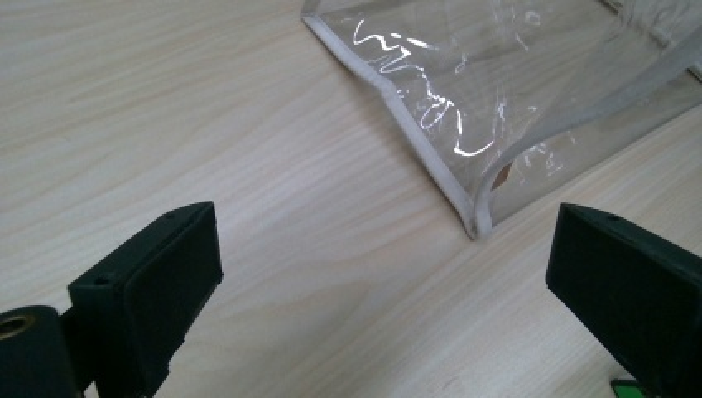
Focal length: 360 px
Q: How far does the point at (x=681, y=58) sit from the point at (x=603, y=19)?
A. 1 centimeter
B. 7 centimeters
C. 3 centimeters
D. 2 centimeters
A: B
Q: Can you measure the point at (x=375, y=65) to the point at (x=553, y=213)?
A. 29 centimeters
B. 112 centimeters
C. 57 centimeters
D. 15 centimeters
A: D
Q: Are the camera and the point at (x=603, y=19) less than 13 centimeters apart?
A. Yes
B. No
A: B
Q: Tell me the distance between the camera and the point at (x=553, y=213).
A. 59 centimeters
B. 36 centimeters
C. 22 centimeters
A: C
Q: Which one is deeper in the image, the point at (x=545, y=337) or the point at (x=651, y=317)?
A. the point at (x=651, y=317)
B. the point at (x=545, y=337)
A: B
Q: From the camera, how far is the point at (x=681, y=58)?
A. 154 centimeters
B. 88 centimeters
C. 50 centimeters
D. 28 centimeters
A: D
